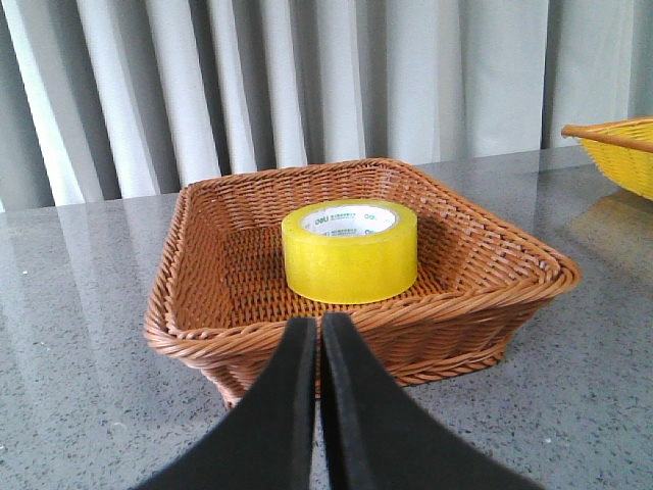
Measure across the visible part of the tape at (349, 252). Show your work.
True span ≈ 10.3 cm
Opposite edges: (283, 252), (416, 252)
Apparent span = 416 − 283 = 133 px
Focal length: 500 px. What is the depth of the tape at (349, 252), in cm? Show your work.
Depth = focal length × true span ÷ apparent span = 500 × 10.3 ÷ 133 = 38.7 cm
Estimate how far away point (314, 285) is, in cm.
37.2
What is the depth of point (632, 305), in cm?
36.2
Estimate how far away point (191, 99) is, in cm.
70.9
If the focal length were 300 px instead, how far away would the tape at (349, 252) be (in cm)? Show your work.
Depth = focal length × true span ÷ apparent span = 300 × 10.3 ÷ 133 = 23.2 cm
